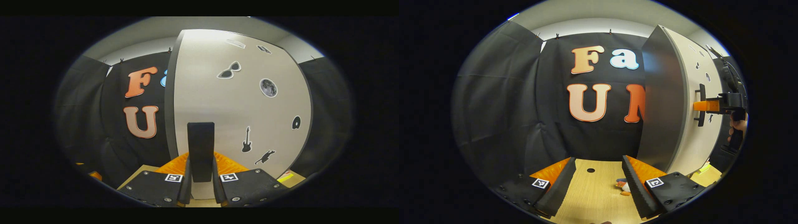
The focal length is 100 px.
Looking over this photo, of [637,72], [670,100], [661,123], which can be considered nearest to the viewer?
[670,100]

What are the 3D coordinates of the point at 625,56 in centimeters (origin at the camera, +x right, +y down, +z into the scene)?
(22.2, -55.8, 71.7)

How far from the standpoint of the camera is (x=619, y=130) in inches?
29.88

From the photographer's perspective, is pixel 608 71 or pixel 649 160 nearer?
pixel 649 160

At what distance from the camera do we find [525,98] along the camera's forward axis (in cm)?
58.9

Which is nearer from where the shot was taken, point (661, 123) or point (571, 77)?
point (661, 123)

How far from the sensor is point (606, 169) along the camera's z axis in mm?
656

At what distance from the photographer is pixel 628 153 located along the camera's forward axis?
0.781 meters

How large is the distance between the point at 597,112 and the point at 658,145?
0.499 m

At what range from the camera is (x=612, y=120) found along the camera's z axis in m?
0.753

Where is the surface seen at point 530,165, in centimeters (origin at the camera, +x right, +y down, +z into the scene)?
(-55.2, 46.0, 54.8)

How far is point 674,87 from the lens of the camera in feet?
0.935

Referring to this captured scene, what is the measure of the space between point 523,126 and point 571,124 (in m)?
0.390

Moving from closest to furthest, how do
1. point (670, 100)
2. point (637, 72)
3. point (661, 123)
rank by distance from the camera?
point (670, 100)
point (661, 123)
point (637, 72)

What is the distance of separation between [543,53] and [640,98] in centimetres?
99.1

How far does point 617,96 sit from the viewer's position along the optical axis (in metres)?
0.732

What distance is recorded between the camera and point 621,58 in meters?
0.720

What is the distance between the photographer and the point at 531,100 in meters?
0.640

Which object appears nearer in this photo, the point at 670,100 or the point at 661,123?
the point at 670,100

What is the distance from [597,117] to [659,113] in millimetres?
463

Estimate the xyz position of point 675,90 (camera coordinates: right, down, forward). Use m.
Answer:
(0.269, -0.097, 0.279)

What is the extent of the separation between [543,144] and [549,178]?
0.768 metres

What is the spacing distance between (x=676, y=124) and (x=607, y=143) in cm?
59.2
